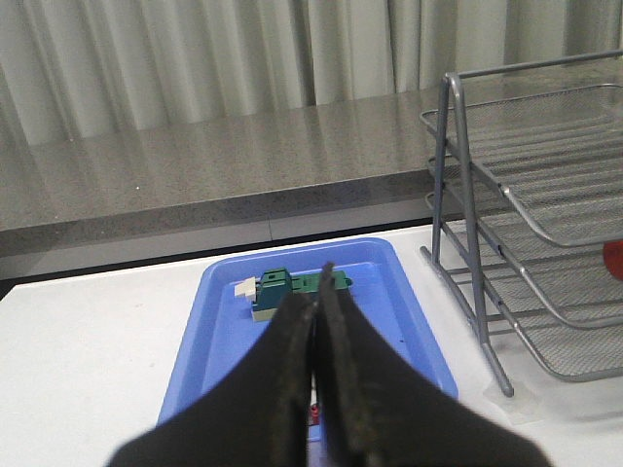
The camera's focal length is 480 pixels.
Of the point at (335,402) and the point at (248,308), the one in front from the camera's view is the point at (335,402).
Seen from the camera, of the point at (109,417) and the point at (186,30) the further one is the point at (186,30).
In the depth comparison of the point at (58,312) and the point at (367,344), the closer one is the point at (367,344).
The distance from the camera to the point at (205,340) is 21.5 in.
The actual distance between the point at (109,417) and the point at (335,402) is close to 19.1 in.
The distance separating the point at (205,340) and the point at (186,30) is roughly 31.2 in.
